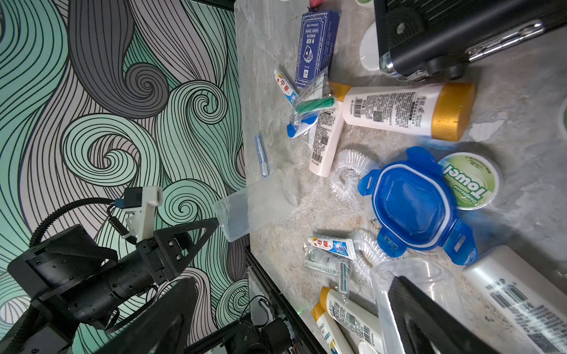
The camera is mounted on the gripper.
dist the surface at x=204, y=183 to the surface at x=343, y=221: 48.9 centimetres
more remote of the surface at x=335, y=304 and the surface at x=157, y=155: The surface at x=157, y=155
deeper of the surface at x=311, y=115 and the surface at x=204, y=183: The surface at x=204, y=183
the surface at x=210, y=157 camera depth: 63.2 centimetres
farther from lens, the surface at x=127, y=244 or the surface at x=343, y=221: The surface at x=127, y=244
d(the surface at x=311, y=115, the surface at x=157, y=155): 47.3 centimetres
